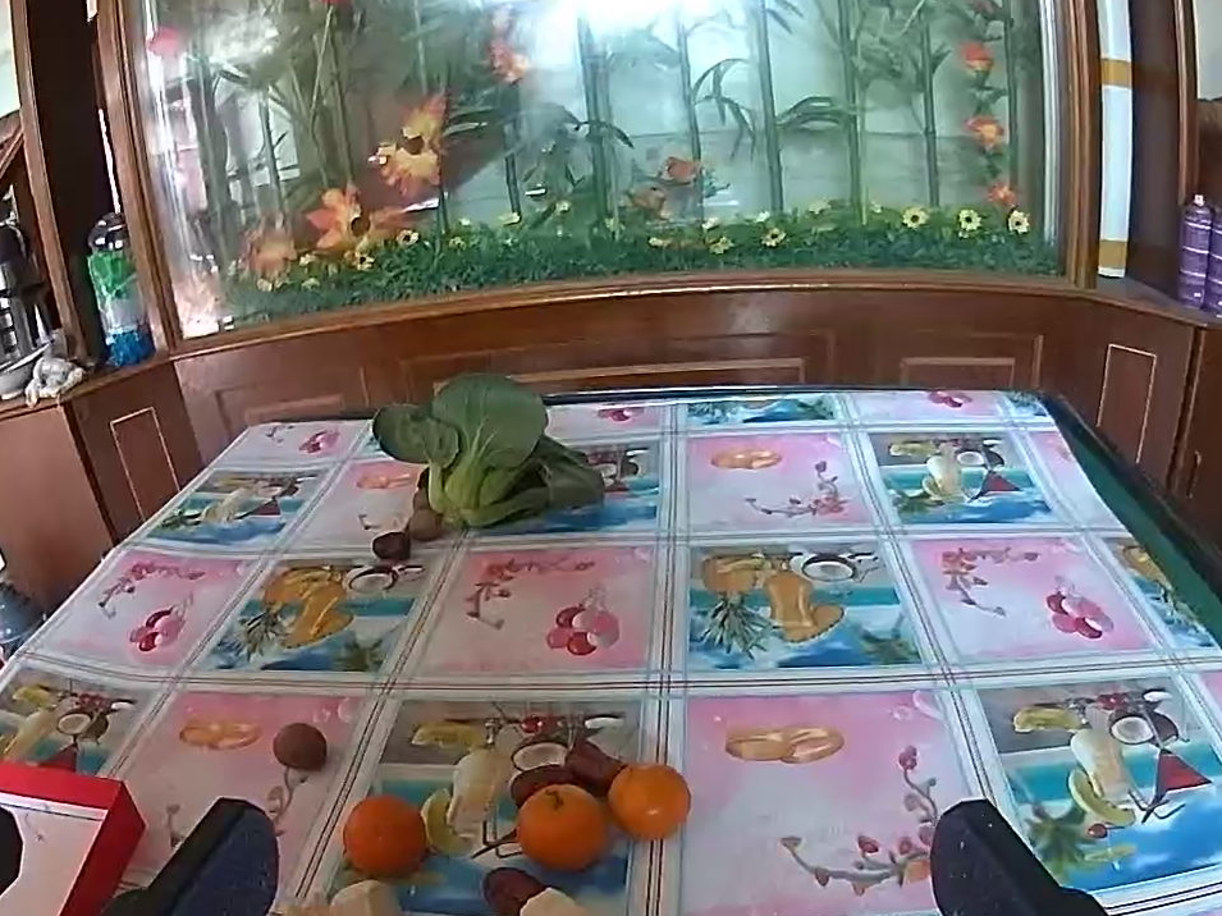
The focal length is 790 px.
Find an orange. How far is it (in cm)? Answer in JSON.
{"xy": [559, 828], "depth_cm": 28.7}
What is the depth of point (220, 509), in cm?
60.9
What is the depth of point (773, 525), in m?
0.52
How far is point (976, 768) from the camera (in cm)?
31.8
